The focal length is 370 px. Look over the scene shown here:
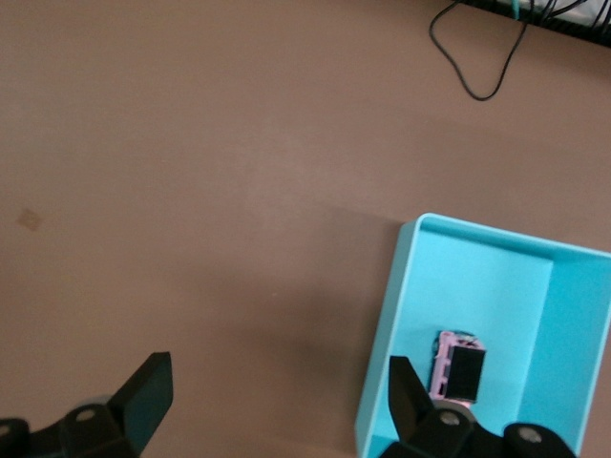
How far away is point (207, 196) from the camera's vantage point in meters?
0.51

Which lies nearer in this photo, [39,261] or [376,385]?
[376,385]

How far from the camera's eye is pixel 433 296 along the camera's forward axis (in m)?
0.51

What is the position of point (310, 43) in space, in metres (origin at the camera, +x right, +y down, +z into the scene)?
(0.004, -0.261, 0.513)

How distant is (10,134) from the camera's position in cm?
50.8

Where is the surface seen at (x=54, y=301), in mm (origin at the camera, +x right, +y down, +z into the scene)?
(-353, 100, 511)

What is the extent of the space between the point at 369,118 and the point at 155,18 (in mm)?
330

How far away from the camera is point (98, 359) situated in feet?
1.68

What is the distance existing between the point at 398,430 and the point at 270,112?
45.7 cm

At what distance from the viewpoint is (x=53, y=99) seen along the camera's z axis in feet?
1.67

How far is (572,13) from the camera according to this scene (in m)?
0.52

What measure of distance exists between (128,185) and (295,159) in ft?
0.77

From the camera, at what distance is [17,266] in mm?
510

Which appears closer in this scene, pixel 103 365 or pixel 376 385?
pixel 376 385

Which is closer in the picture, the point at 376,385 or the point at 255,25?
the point at 376,385

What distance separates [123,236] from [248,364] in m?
0.25

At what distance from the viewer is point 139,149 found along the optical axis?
0.51 metres
